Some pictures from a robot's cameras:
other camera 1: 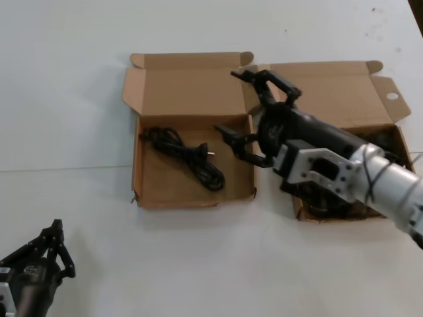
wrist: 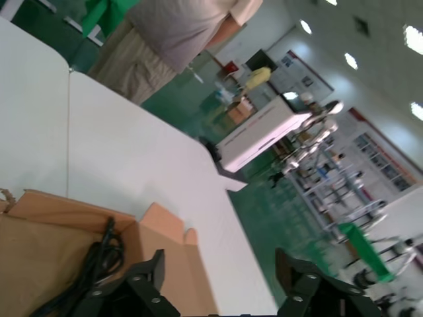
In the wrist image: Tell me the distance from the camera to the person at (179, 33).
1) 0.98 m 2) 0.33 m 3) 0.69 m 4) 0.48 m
1
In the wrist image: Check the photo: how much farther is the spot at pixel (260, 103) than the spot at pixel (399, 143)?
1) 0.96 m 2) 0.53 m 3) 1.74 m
1
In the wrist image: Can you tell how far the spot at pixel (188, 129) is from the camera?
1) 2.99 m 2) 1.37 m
1
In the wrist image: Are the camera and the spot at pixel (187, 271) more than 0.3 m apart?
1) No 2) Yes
2
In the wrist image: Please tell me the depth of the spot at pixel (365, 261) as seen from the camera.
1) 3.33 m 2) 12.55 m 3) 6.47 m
1
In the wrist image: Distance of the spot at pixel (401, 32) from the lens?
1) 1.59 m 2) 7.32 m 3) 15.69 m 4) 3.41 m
4
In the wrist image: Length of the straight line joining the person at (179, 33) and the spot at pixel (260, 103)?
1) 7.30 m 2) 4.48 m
2
